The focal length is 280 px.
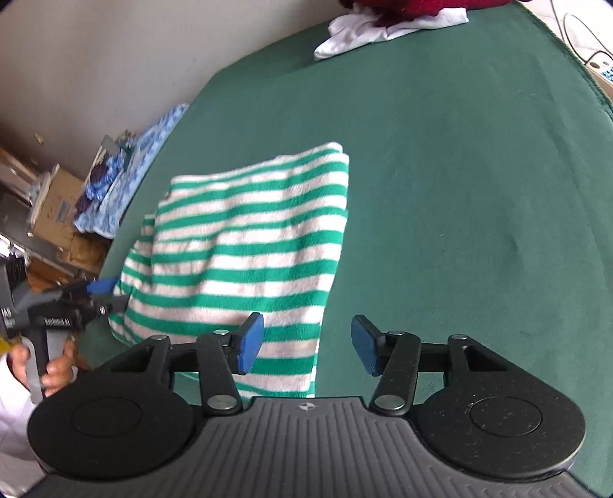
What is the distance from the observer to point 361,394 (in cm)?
15.9

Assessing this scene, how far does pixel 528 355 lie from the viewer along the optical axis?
117 mm

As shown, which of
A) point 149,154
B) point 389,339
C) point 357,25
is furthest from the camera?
point 149,154

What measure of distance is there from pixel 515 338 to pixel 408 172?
0.475 ft

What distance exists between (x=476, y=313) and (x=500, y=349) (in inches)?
1.03

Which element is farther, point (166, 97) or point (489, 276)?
point (166, 97)

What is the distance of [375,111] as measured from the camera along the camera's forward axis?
262mm

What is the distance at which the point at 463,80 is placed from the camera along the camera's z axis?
22.0 centimetres

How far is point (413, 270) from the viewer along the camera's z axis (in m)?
0.176

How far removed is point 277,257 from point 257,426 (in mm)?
139

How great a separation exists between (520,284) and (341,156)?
0.486ft

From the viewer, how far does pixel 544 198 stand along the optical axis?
0.143 m

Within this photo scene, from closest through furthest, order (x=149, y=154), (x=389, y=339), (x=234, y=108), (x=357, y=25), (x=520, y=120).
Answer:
(x=389, y=339), (x=520, y=120), (x=357, y=25), (x=234, y=108), (x=149, y=154)

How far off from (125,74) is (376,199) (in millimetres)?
986

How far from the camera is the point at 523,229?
0.478 feet

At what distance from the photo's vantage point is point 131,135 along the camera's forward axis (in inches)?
37.52

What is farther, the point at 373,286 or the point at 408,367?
the point at 373,286

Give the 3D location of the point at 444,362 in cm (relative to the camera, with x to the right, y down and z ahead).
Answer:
(4.4, 3.5, 8.0)

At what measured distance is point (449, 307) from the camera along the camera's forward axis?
0.154 meters

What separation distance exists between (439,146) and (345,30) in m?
0.304

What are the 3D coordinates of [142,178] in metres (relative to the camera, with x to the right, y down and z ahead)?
(-0.452, -0.205, 0.673)

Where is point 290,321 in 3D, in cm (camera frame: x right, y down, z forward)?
(-1.0, 3.9, 16.1)
